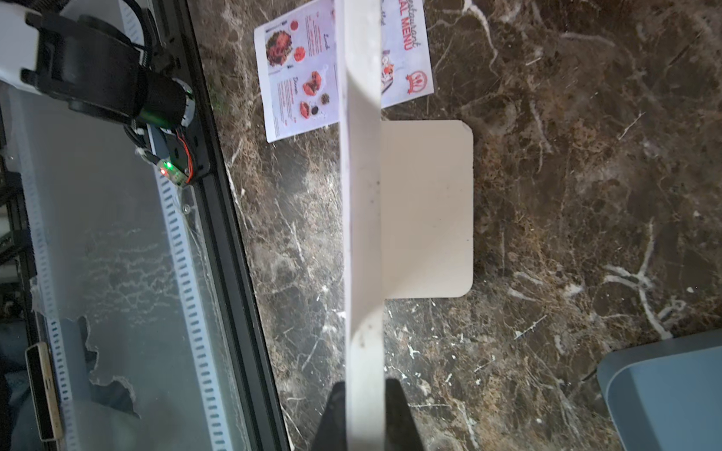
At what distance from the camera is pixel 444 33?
11.36 inches

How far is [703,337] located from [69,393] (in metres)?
0.872

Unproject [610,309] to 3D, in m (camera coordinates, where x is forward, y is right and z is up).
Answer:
(0.239, 0.209, -0.066)

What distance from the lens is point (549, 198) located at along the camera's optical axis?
0.255 m

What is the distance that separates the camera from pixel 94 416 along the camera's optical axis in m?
0.506

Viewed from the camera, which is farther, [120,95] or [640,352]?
[120,95]

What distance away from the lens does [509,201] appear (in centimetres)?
26.6

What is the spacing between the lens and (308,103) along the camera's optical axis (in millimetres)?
347

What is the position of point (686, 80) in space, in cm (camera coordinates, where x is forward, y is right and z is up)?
(22.2, 25.2, 10.5)

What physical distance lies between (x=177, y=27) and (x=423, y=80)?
378mm

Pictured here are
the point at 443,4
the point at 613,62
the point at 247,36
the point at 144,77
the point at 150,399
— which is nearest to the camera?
the point at 613,62

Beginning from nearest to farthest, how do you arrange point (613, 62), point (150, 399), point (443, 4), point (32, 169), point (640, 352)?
1. point (640, 352)
2. point (613, 62)
3. point (443, 4)
4. point (150, 399)
5. point (32, 169)

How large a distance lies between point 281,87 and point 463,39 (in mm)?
211

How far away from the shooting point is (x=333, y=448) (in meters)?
0.066

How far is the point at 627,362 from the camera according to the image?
206 mm

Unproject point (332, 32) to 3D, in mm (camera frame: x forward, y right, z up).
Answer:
(335, -32, 205)

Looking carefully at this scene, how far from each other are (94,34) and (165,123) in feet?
0.374

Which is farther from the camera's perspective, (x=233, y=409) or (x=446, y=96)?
(x=233, y=409)

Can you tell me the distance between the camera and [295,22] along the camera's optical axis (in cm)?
35.4

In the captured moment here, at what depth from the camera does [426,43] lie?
0.295 meters

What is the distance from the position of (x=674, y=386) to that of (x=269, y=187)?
42.1 centimetres

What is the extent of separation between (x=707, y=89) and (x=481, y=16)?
183 mm

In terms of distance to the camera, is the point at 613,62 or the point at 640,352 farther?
the point at 613,62
